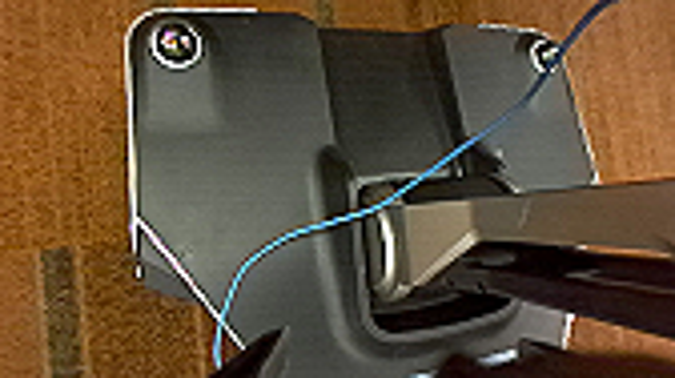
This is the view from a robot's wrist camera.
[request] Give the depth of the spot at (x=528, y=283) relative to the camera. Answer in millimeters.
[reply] 230 mm.
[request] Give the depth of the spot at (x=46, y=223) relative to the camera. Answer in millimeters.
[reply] 596 mm.
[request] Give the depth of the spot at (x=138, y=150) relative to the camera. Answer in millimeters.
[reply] 379 mm.
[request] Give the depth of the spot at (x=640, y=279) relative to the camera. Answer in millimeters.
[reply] 224 mm.
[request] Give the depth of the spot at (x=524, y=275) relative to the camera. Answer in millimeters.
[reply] 237 mm.
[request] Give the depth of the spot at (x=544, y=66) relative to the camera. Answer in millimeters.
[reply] 560 mm.
